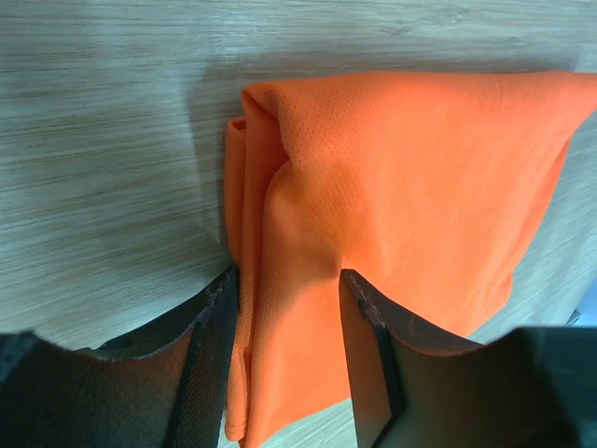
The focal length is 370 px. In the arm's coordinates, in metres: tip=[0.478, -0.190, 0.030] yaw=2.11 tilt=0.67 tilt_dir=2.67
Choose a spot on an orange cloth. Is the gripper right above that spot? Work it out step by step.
Orange cloth: pixel (413, 181)
Where the gripper would land: (291, 270)
Gap right in the picture ≈ 0.052 m
Gap up in the picture ≈ 0.031 m
Picture right, in the arm's axes = (cos(yaw), sin(yaw)) = (cos(2.11), sin(2.11)) = (-0.513, 0.858)
Picture up, in the arm's axes = (-sin(yaw), cos(yaw)) = (-0.858, -0.513)
Move = gap right × picture right + gap up × picture up = 0.052 × (-0.513, 0.858) + 0.031 × (-0.858, -0.513) = (-0.053, 0.029) m
New position = tip + move = (0.478, -0.190) + (-0.053, 0.029) = (0.425, -0.161) m
Length of the move = √((-0.053)² + 0.029²) = 0.060 m
Lined up (within 0.02 m)? 0.060 ≥ 0.02, so no
